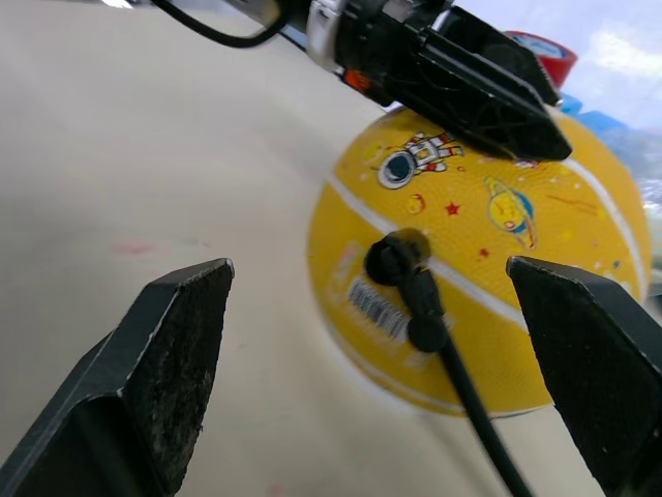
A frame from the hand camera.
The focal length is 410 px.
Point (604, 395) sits 7 centimetres from the camera.
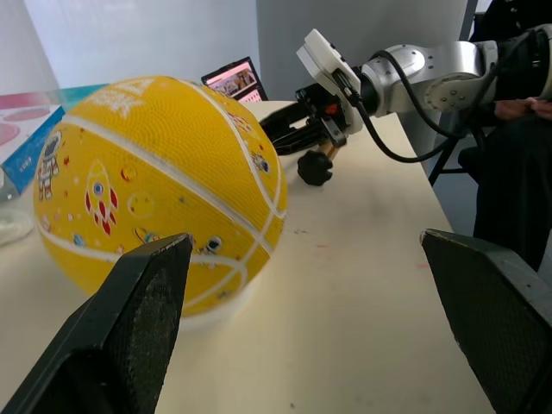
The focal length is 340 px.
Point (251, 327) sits 24 centimetres from the camera.
